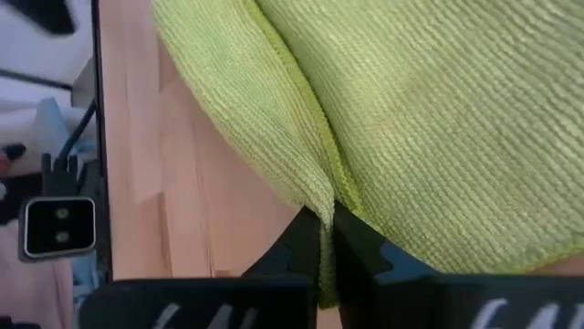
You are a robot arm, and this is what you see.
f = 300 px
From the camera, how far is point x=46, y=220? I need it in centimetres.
Around 23.1 cm.
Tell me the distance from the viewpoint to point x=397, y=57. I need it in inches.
About 4.4 in from the camera.
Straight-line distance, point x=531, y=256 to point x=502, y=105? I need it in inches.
I get 1.8 in.
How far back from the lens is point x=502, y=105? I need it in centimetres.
Close to 9.2 cm.
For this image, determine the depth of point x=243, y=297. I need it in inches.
It's 1.4 in away.
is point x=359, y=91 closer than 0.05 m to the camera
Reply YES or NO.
NO.
